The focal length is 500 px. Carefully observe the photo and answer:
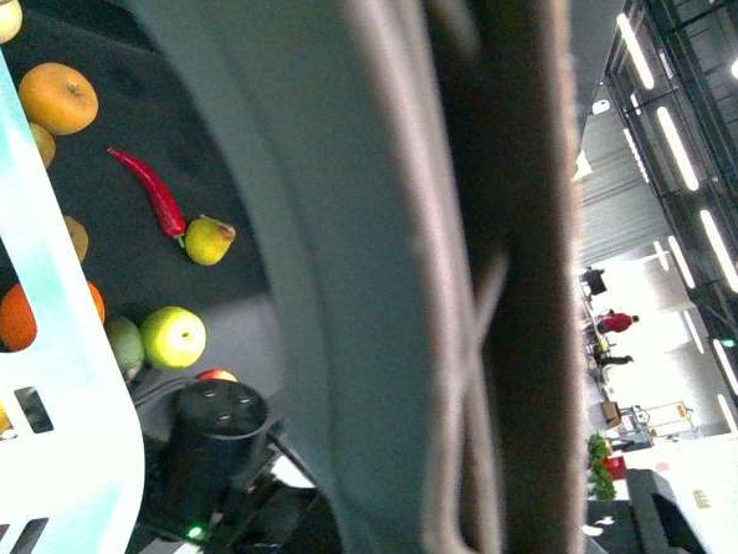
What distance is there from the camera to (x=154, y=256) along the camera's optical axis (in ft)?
2.264

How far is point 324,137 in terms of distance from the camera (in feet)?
0.220

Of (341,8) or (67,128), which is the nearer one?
(341,8)

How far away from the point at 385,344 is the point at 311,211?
0.89 inches

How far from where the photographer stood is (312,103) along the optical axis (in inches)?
2.61

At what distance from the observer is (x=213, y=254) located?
0.743 meters

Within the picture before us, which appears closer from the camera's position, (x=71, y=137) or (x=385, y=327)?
(x=385, y=327)

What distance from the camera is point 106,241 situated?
631 mm

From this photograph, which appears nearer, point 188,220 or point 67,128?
point 67,128

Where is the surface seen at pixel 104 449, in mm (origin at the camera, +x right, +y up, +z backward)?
(-115, -75, -212)

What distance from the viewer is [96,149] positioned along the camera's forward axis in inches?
26.22

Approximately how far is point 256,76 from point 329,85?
11 millimetres

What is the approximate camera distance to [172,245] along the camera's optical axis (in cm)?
72.4

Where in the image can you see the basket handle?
(462, 290)

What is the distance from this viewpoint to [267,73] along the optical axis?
0.067m

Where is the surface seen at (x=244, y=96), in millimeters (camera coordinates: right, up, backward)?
(-18, 26, -71)
